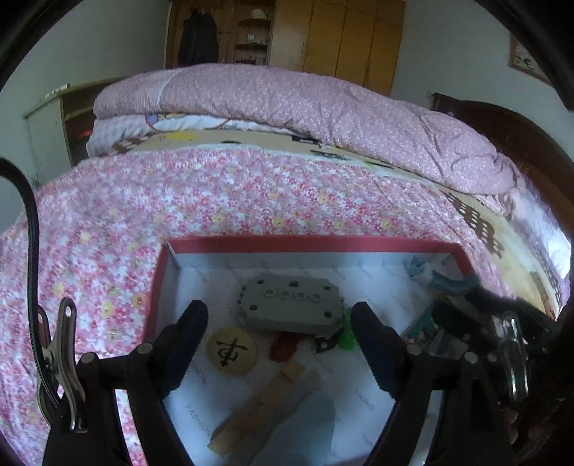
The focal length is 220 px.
Of the grey perforated block at (301,304) and the round yellow disc, the narrower object in reality is the round yellow disc.
The displacement taking the grey perforated block at (301,304) to the round yellow disc at (232,351), expressed in the camera's left/right, up/down and forward/back, is 4.1 cm to the left, 2.4 cm down and 1.9 cm back.
